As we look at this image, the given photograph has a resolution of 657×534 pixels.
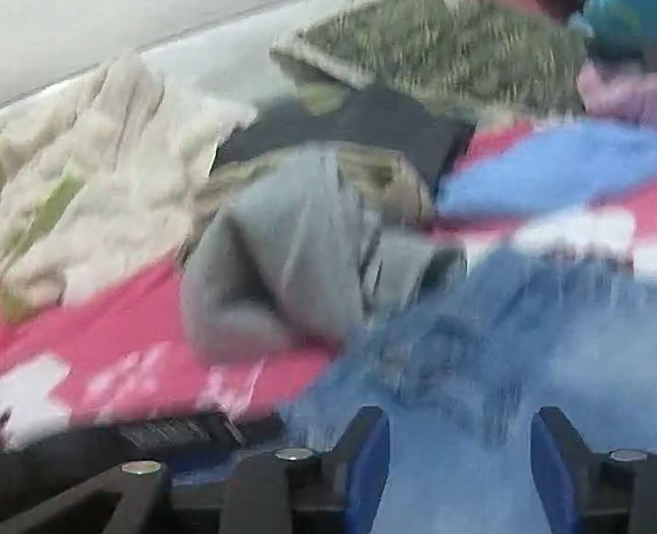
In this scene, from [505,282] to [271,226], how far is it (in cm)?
17.6

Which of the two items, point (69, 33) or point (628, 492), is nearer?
point (628, 492)

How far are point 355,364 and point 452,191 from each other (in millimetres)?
250

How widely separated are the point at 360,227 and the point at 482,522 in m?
0.27

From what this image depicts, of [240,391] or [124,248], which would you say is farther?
[124,248]

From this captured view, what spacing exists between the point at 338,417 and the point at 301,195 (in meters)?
0.16

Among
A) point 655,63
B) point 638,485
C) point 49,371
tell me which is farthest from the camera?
point 655,63

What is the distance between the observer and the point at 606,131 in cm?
67.3

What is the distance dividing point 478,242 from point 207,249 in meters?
0.24

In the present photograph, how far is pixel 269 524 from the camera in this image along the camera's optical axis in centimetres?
7.9

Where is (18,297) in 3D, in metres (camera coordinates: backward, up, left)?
(-0.721, -0.032, 0.347)

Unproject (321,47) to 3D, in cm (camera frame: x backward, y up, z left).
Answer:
(-100.3, 32.3, 1.7)

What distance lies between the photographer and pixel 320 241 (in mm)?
486

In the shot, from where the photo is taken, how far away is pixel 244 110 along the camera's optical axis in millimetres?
913

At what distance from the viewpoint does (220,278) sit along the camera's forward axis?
526 mm

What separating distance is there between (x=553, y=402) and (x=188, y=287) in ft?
1.02

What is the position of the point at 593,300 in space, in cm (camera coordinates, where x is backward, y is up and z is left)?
(-45.7, -2.4, -18.1)

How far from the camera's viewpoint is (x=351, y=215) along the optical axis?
0.50 metres

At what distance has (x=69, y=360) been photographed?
0.62 m

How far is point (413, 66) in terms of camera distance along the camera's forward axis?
93.3 centimetres

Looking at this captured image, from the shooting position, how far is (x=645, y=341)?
1.306 feet

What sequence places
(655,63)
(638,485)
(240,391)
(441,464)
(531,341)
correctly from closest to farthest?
(638,485) → (441,464) → (531,341) → (240,391) → (655,63)
